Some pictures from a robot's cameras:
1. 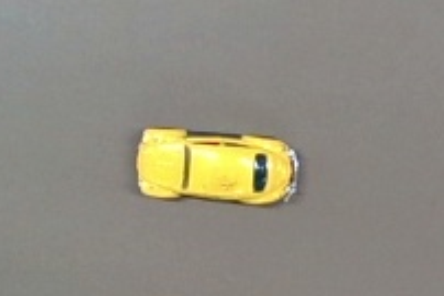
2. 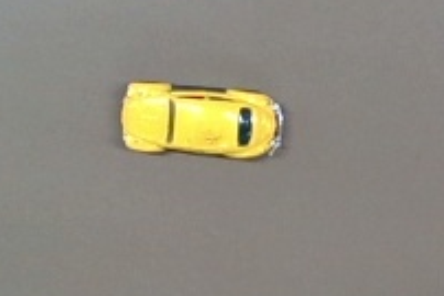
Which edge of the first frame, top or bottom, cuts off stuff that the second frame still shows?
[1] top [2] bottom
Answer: 2
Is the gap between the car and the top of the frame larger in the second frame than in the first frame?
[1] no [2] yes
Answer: 1
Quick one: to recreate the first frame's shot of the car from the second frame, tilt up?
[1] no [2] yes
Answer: 2
